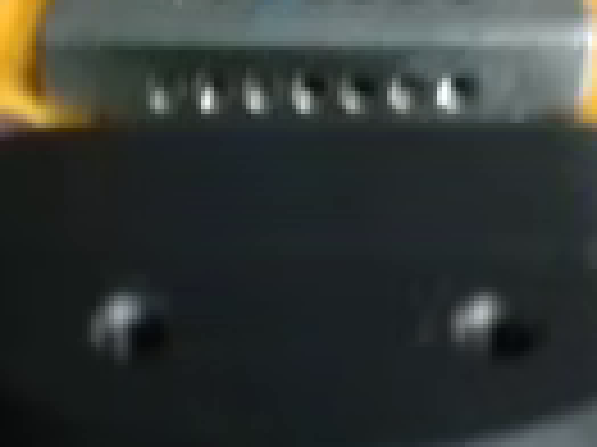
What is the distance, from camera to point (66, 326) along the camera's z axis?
7.6cm

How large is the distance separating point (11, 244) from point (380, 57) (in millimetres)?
48

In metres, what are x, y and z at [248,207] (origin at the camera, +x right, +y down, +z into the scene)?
(-0.003, -0.001, 0.084)

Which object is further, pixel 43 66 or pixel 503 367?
pixel 43 66

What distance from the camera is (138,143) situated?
8.9cm

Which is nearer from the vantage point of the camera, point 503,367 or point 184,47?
point 503,367

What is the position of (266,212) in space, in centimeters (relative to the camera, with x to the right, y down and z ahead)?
(-0.2, -0.1, 8.3)

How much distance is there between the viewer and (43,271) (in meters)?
0.08

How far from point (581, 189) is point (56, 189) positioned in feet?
0.11

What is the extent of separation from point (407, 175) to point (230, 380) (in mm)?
21

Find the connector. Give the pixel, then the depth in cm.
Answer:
(325, 70), 12.0 cm

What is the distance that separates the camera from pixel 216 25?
0.396 feet

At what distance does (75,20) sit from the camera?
0.398 feet

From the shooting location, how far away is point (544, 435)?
2.75 inches

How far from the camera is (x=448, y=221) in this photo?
83 mm

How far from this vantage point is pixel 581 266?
80 millimetres
